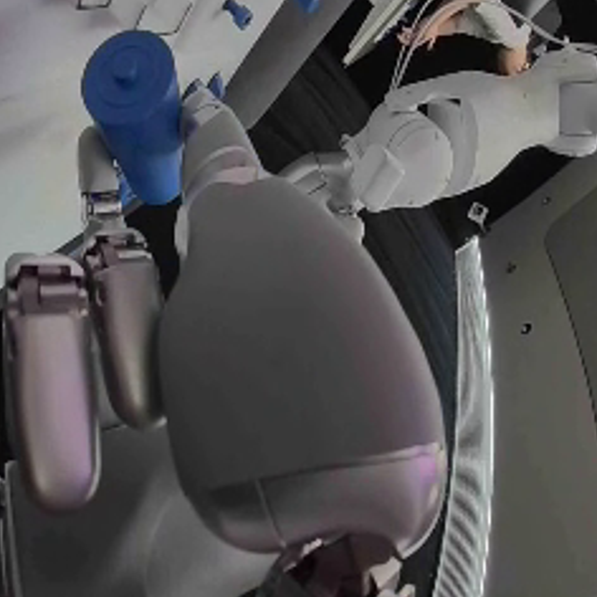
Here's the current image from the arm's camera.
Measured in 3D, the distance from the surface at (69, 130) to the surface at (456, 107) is 41.8 cm.
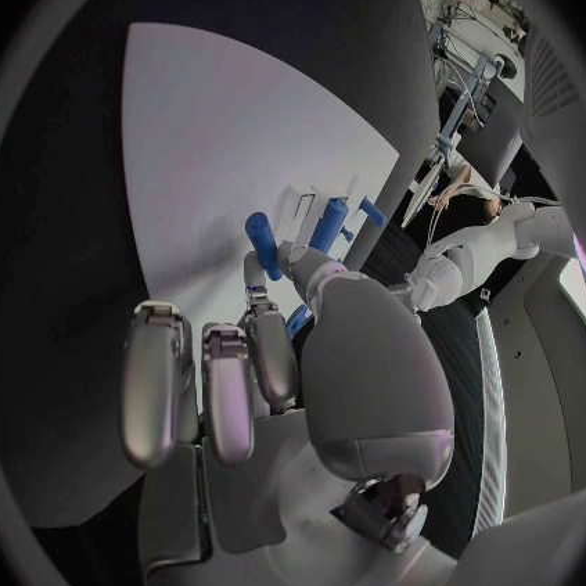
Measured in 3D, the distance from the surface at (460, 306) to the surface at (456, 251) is 269.5 cm.
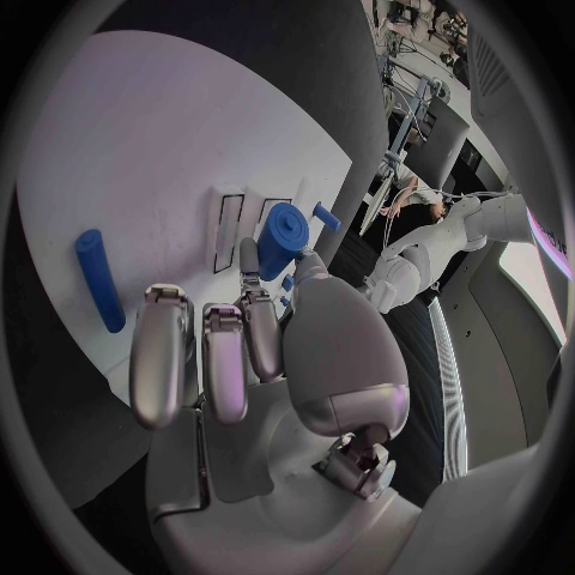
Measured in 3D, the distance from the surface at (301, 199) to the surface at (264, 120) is 10.6 cm.
